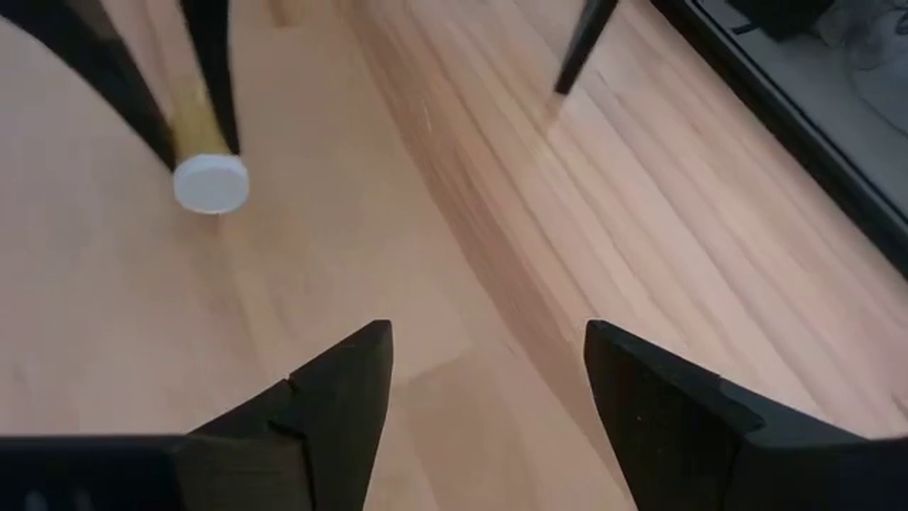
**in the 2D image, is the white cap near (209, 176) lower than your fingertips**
no

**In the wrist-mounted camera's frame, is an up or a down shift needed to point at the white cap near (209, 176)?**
up

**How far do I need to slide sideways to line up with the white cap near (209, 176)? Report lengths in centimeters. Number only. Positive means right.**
-10.5

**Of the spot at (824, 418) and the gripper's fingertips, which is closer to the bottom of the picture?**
the spot at (824, 418)

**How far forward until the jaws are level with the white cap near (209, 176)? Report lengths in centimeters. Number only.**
8.2

